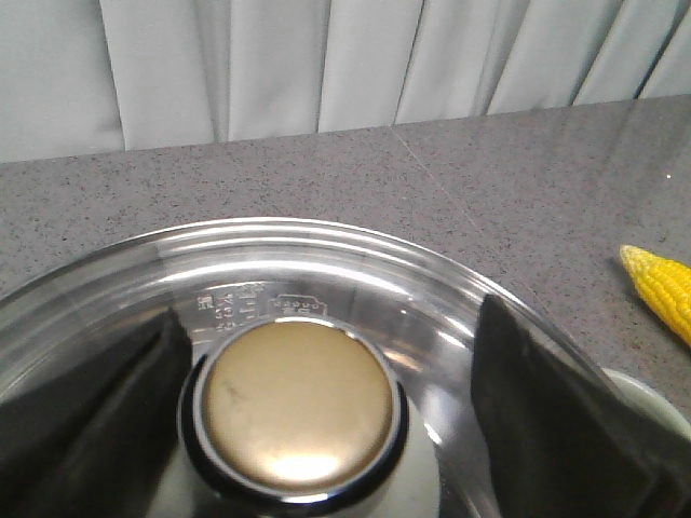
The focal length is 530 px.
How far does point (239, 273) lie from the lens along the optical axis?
224 millimetres

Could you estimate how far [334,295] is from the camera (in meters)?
0.231

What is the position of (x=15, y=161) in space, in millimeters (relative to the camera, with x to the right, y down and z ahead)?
(-284, -63, 458)

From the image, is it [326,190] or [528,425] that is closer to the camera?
[528,425]

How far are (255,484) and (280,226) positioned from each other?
14.8cm

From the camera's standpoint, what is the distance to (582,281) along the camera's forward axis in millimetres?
433

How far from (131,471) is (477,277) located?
0.517 feet

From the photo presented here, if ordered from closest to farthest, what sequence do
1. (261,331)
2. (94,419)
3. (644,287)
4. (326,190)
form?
(94,419) → (261,331) → (644,287) → (326,190)

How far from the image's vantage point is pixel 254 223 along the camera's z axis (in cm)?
23.5

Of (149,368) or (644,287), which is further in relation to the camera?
(644,287)

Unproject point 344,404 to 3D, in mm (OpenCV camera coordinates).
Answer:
(0, 34, 107)

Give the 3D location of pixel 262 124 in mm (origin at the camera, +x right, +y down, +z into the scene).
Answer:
(-83, -110, 530)

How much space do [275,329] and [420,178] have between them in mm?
415

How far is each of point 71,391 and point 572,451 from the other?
0.074 m

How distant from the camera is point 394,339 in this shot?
9.02 inches

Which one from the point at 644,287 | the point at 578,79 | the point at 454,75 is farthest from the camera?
the point at 578,79

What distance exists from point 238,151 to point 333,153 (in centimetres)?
9.3

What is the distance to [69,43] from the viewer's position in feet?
1.336

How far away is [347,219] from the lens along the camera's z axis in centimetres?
45.4

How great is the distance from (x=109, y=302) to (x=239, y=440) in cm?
12.4

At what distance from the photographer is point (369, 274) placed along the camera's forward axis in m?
0.229

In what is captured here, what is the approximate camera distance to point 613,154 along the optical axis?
0.603 metres
